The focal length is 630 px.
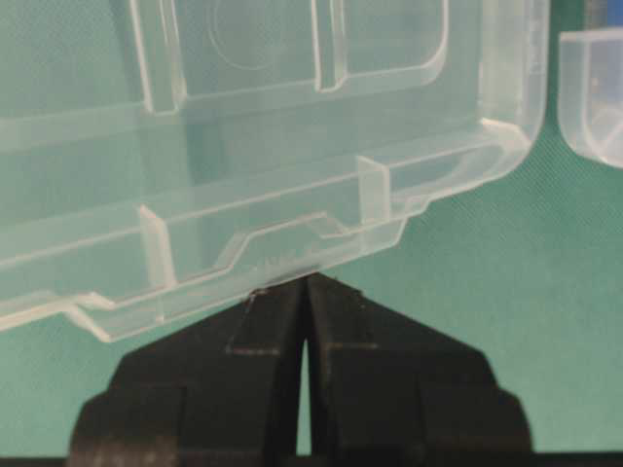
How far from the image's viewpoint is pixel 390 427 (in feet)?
0.244

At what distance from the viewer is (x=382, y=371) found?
84 millimetres

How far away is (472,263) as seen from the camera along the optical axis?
250 millimetres

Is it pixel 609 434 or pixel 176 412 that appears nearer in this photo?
pixel 176 412

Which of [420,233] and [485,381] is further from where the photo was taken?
[420,233]

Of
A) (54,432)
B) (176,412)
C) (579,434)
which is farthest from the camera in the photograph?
(579,434)

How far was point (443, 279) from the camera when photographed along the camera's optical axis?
0.819 ft

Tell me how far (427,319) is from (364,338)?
0.537 feet

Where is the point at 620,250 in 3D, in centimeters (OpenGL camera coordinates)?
(13.1, -0.3, -26.4)

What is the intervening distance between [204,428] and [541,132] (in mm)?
207

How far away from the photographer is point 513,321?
261 millimetres

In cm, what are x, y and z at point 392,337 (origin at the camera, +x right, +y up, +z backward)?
(1.3, -1.4, -9.5)

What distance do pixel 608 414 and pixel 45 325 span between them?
0.242 meters

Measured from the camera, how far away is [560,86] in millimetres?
237

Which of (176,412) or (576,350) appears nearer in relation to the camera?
(176,412)

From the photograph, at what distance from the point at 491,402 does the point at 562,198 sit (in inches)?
7.65

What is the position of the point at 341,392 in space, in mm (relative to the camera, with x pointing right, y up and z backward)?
(4, -19, -80)

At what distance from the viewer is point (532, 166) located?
0.804 ft

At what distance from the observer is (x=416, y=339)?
0.309ft

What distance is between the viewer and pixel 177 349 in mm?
90

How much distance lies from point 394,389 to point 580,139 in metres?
0.187

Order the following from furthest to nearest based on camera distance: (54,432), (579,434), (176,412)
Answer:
(579,434) → (54,432) → (176,412)

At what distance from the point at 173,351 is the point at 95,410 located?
0.016 m
